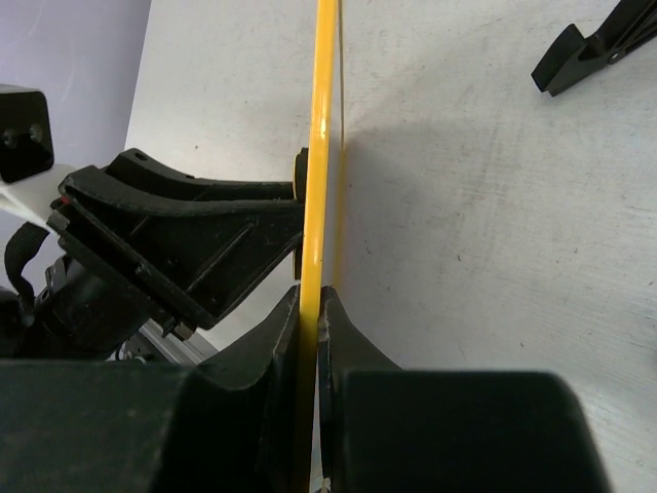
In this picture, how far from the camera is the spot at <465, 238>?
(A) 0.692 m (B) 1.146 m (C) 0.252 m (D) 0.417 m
(C)
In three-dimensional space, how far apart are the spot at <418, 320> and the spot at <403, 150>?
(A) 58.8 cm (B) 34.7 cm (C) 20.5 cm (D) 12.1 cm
(D)
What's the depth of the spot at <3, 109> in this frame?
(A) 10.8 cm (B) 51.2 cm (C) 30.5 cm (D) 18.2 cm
(D)
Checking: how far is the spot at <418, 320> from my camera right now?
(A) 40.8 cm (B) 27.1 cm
(B)
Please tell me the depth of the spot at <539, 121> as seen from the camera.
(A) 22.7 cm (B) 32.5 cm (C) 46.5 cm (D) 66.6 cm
(A)
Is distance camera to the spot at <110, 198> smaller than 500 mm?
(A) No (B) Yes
(B)
